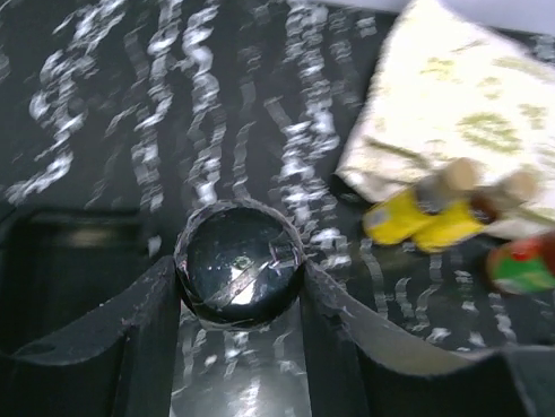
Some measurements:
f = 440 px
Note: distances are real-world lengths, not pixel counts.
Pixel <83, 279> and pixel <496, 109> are 48.1 centimeters apart.
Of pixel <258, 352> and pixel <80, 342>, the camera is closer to pixel <80, 342>.
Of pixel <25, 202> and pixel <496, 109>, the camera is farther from pixel <496, 109>.
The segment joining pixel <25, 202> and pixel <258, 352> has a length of 26.7 centimeters.
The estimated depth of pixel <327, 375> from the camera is 10.7 centimeters.
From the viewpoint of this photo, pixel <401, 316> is 45.8 centimeters away.
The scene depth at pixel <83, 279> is 39.8 centimeters.
